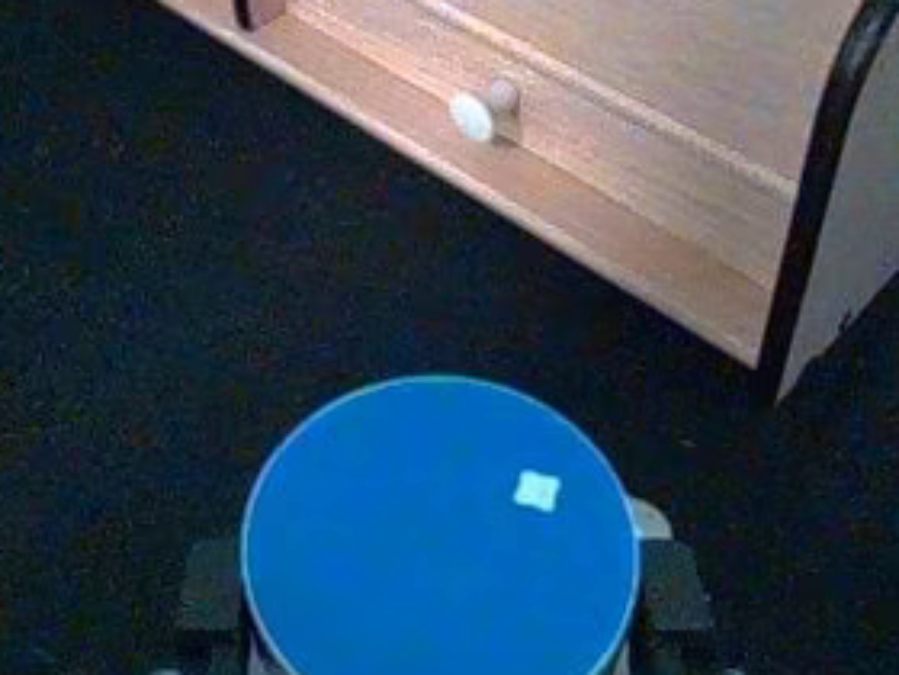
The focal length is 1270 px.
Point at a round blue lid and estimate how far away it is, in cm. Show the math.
Location: (441, 544)
Edges: (242, 559), (637, 559)
Span in pixels = 637 - 242 = 395 px
True span ≈ 4.6 cm
Depth = focal length · true span / span in pixels = 1270 · 4.6 / 395 = 14.8 cm
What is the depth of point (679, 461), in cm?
24.1
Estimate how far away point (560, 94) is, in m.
0.271
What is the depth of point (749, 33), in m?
0.219
